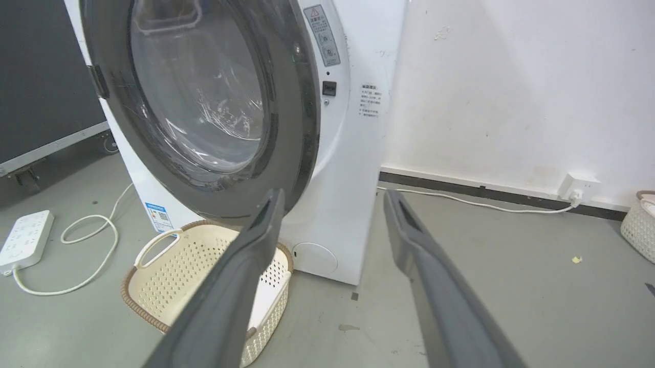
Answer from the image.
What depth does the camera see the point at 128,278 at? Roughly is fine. I'd say 46cm.
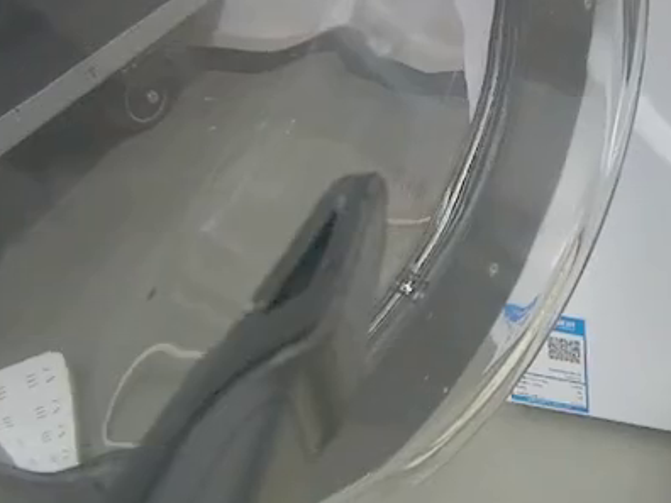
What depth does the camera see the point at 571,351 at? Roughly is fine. I'd say 64cm.
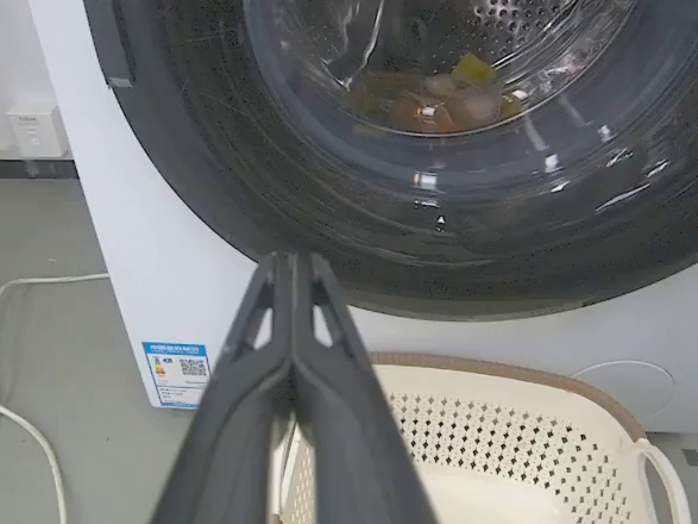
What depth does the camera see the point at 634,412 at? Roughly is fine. I'd say 63cm.
